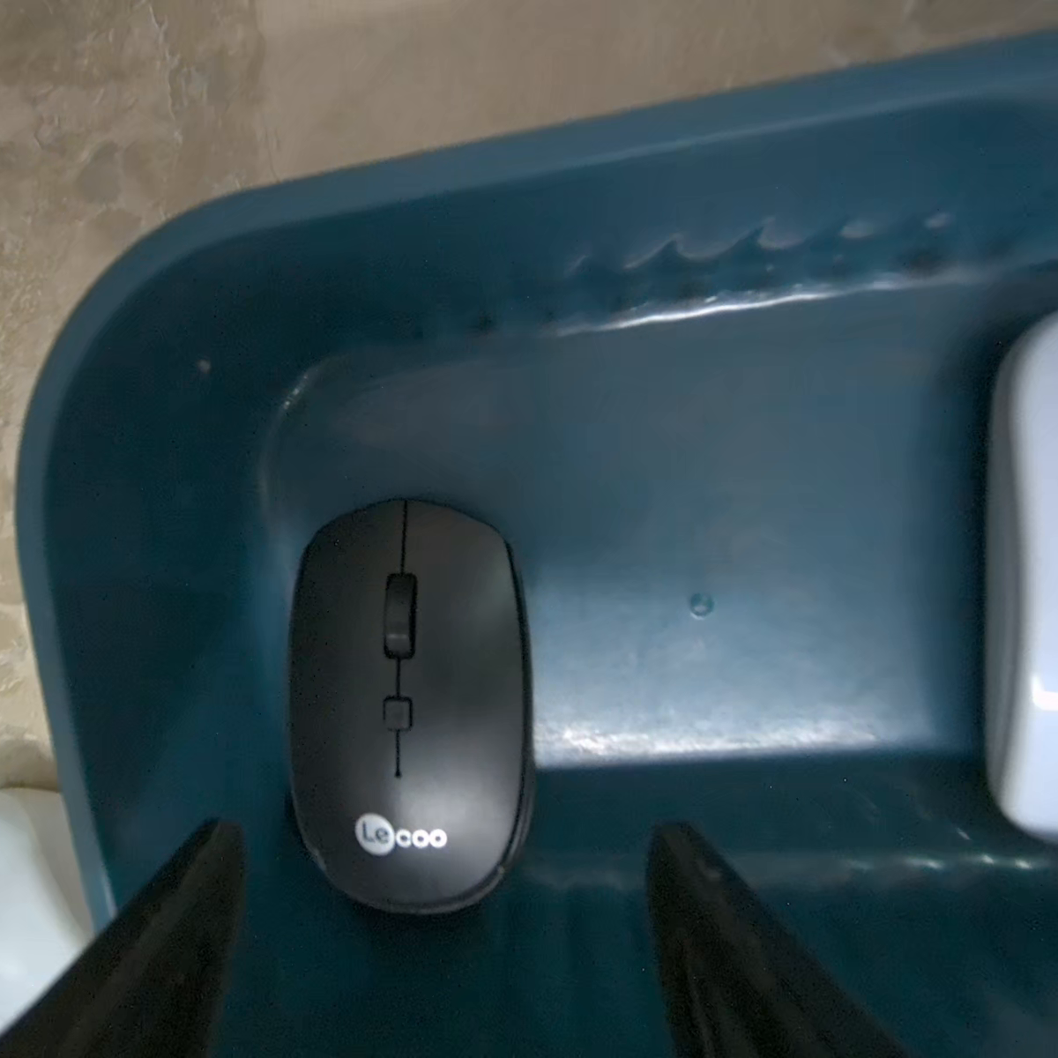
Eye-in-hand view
For my lab report, what is the width of the black mouse?
About 2.1 in.
